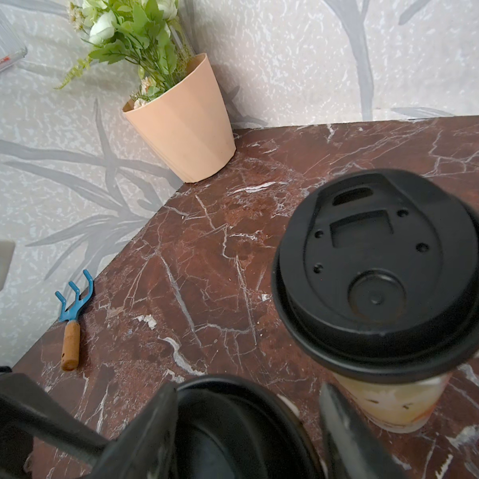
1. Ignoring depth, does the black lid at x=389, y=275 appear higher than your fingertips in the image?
Yes.
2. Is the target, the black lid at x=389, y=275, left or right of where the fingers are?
For the black lid at x=389, y=275, it's right.
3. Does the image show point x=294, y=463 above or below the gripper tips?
In the image, point x=294, y=463 is below the gripper tips.
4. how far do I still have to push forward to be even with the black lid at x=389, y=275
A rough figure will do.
I'd say 2 centimeters.
